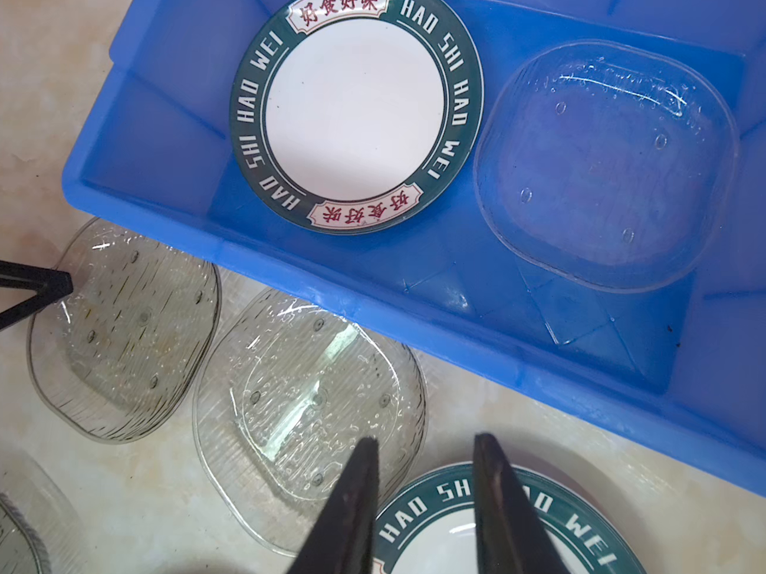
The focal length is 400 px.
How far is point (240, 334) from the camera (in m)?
0.283
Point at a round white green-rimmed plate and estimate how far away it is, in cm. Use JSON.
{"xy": [424, 565], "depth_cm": 23.5}
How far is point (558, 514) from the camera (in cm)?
22.3
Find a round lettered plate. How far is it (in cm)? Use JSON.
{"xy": [357, 98], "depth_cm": 28.7}
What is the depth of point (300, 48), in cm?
29.6
